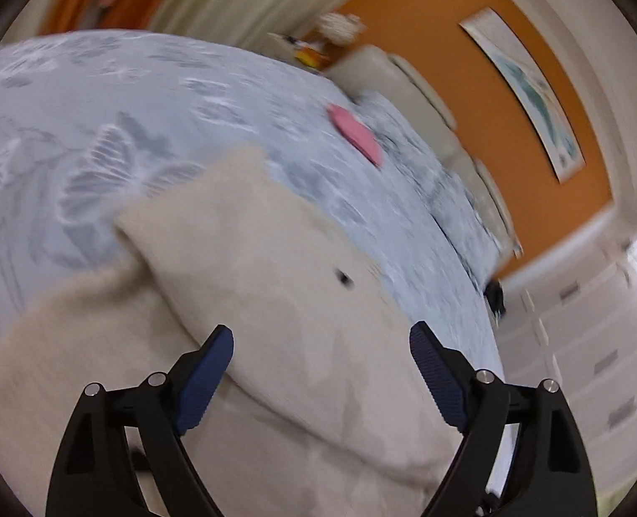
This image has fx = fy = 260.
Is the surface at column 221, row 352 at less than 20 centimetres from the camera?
Yes.
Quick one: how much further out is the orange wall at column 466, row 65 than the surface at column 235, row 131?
92 centimetres.
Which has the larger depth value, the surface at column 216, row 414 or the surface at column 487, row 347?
The surface at column 487, row 347.
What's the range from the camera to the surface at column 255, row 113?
36 centimetres.
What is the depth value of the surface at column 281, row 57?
127 centimetres.
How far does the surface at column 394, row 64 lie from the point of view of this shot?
125 centimetres.
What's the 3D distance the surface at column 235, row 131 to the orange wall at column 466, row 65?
191 centimetres.
